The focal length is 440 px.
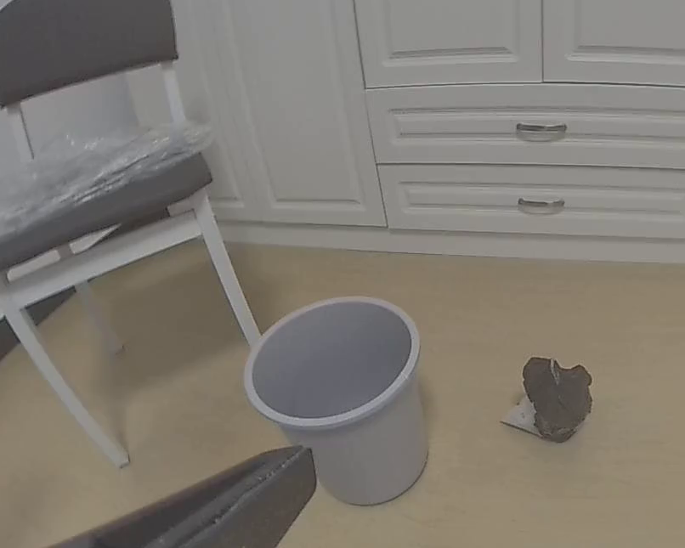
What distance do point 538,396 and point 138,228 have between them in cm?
62.9

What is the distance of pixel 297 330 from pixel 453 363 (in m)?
0.33

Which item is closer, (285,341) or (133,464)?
(285,341)

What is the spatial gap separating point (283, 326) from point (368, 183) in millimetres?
560

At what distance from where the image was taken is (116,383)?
102.6 centimetres

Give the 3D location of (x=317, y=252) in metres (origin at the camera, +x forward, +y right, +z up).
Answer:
(1.303, -0.072, 0.060)

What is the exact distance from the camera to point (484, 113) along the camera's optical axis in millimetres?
863

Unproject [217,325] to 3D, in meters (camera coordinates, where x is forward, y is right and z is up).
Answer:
(1.117, -0.305, -0.125)

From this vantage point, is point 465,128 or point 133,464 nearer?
point 133,464

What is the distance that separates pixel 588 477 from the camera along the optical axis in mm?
548

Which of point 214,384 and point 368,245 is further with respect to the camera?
point 368,245

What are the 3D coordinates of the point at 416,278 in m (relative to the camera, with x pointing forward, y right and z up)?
(1.091, 0.179, -0.011)

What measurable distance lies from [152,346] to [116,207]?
0.56 metres

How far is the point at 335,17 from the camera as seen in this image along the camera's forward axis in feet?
2.95

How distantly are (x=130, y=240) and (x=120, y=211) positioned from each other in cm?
5.3

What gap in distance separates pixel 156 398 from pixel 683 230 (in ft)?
4.02

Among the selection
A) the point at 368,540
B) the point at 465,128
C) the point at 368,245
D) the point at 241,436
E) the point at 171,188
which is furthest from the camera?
the point at 368,245

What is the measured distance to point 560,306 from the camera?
86.4cm

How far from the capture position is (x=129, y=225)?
672 mm

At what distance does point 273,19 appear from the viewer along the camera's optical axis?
96.9 cm

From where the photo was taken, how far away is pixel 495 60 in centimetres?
79.1

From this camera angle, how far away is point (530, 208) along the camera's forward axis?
0.94m

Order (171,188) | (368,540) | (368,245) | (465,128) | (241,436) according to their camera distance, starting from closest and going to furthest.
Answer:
1. (368,540)
2. (171,188)
3. (241,436)
4. (465,128)
5. (368,245)
